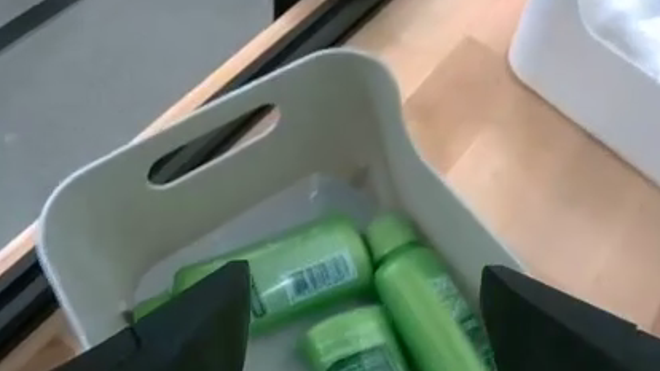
Q1. Tell me how far into the scene the surface at (491, 174) sits, measured from the camera.
A1. Roughly 28.0 centimetres from the viewpoint.

Q2. Identify the one closer to the camera: the surface at (147, 241) or the surface at (201, 35).
A2. The surface at (147, 241) sits closer.

Q3. Measure the straight-line distance from the surface at (565, 59) to the surface at (201, 35).
A3. Close to 137.5 centimetres.

Q4. Say whether the surface at (241, 247) sits closer to the lens than the surface at (565, 59) does. (Y/N)
A4. Y

Q5. Distance of the surface at (377, 362) from the lens?
A5. 20.6 centimetres or so.

Q6. Estimate the distance from the camera to the surface at (32, 193).
A6. Looks like 120.6 centimetres.

Q7. Distance between the surface at (241, 247) and the surface at (147, 241) please
A7. Straight line: 4.0 centimetres.

Q8. Tell me the distance between the surface at (32, 193) and the surface at (491, 174).
A8. Around 122.0 centimetres.

